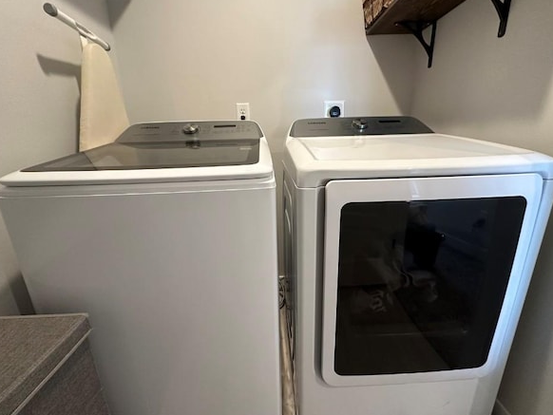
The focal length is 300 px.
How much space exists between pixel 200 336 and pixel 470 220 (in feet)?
2.78

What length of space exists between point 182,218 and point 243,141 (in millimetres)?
511

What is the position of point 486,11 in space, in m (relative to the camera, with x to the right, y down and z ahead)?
(0.79, -0.74, 1.10)

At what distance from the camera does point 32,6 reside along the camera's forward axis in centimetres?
103

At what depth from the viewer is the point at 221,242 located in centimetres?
79

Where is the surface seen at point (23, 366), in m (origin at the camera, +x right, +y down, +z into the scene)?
(-0.52, 0.32, 0.61)

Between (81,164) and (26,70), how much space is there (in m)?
0.45

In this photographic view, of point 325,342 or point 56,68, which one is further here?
point 56,68

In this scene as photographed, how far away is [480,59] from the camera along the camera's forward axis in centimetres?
115

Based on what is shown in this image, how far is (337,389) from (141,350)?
65cm

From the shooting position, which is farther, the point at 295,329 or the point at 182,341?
the point at 295,329

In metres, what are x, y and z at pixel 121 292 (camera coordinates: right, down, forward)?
(-0.44, 0.24, 0.83)

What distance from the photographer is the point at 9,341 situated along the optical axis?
680 millimetres

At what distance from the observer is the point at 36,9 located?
41.3 inches

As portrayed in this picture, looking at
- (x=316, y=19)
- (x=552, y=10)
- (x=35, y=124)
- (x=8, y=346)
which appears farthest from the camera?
(x=316, y=19)

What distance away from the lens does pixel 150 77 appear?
64.5 inches

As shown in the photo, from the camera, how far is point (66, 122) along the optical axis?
119cm

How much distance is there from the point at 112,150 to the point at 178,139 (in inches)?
10.9

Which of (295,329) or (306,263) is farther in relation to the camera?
(295,329)

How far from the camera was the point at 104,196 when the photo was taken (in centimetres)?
75

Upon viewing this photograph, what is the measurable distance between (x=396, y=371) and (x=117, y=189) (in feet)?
3.36

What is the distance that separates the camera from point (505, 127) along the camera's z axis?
1.05 meters

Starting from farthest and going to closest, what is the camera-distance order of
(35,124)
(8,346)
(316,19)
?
(316,19) > (35,124) > (8,346)
